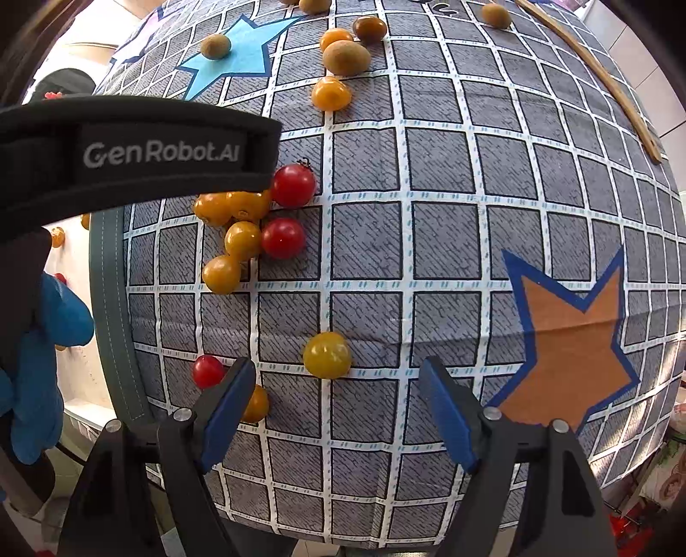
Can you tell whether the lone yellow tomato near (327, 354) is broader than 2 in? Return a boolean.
False
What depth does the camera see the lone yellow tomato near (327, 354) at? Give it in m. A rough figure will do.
0.11 m.
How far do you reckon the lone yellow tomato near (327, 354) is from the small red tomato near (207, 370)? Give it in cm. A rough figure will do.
7 cm.
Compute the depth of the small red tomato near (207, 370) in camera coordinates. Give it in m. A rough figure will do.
0.13 m.
